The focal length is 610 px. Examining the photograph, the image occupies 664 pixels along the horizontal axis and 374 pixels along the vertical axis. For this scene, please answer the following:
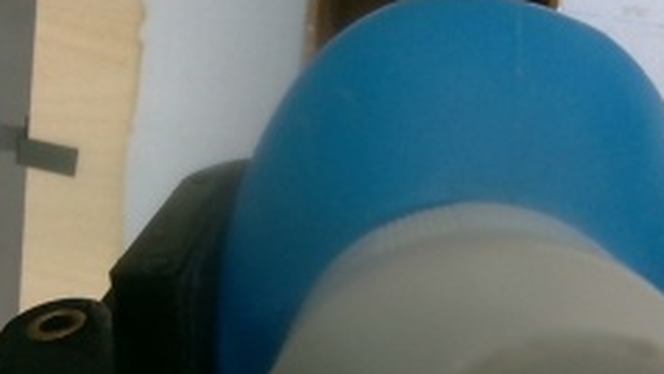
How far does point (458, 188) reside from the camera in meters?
0.07

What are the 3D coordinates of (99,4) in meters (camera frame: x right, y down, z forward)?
(-0.164, -0.129, 0.428)

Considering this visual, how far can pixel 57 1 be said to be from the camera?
432 millimetres

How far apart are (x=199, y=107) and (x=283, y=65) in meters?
0.07

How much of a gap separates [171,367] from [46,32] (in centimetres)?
42.8

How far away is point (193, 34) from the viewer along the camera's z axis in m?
0.41

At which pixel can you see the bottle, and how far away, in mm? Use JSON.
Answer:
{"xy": [464, 135], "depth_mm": 71}

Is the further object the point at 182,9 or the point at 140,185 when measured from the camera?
the point at 140,185

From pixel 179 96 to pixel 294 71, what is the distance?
8.2 cm

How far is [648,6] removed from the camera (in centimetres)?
38.6

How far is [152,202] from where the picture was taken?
17.43 inches

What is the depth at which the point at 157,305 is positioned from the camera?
7.2 centimetres

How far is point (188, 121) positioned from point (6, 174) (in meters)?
0.89

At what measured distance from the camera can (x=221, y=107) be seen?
0.42 meters

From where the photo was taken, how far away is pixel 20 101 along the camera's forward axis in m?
1.13

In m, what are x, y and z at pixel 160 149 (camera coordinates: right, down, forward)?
(-0.121, -0.027, 0.434)
